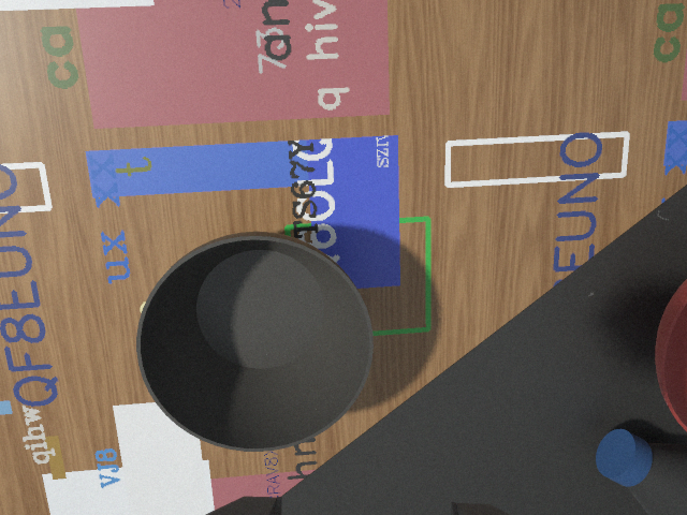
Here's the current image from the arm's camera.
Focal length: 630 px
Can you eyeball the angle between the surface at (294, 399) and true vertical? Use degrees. 24
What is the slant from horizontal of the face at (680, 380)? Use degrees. 49
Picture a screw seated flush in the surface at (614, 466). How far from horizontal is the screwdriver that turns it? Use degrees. 0
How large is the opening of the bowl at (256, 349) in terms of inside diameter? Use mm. 108
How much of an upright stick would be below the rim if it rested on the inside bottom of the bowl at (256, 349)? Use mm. 50
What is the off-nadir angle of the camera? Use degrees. 17
